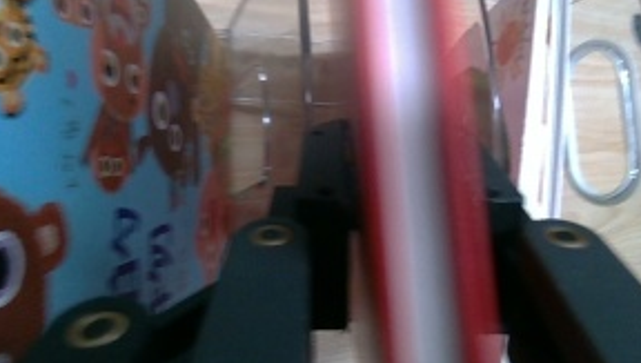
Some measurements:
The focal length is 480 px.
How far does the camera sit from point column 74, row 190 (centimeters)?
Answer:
10.1 centimeters
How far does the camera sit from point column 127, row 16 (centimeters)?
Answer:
13.1 centimeters
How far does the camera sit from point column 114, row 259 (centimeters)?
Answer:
11.8 centimeters
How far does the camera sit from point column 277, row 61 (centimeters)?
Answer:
29.2 centimeters
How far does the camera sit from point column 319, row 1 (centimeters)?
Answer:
30.6 centimeters
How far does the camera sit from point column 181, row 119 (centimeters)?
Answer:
18.0 centimeters
